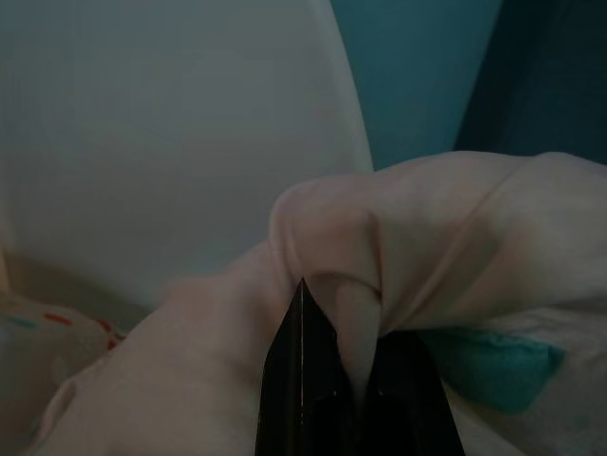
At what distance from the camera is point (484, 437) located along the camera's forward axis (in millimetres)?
79

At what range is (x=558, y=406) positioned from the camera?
0.249ft

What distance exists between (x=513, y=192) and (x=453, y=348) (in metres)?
0.032

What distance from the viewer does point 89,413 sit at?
0.107 m

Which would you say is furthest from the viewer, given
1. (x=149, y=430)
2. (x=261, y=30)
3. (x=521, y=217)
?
(x=261, y=30)

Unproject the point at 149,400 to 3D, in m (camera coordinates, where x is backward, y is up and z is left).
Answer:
(-0.099, -0.044, 0.039)

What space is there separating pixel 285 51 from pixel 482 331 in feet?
0.813

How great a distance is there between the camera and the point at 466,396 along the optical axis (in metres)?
0.081

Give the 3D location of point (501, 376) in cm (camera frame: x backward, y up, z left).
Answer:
(-7.6, -2.9, -3.9)

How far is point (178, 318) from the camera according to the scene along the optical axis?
117mm

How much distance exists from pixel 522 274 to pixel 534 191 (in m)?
0.016

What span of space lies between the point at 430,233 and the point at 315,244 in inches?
1.00

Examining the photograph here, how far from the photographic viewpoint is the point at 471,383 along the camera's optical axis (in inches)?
3.09

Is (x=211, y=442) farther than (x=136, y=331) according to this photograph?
No

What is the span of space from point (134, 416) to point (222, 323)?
0.031m

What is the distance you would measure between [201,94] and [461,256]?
265 mm

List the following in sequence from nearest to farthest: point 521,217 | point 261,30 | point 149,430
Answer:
point 521,217 → point 149,430 → point 261,30

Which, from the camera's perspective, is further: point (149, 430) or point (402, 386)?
point (149, 430)

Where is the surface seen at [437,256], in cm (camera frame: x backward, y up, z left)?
(-7.0, -0.5, -2.4)

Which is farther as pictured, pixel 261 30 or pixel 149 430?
pixel 261 30

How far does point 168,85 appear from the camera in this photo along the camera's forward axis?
0.285 m

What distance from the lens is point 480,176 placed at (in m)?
0.075

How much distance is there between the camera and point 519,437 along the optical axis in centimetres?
8.0
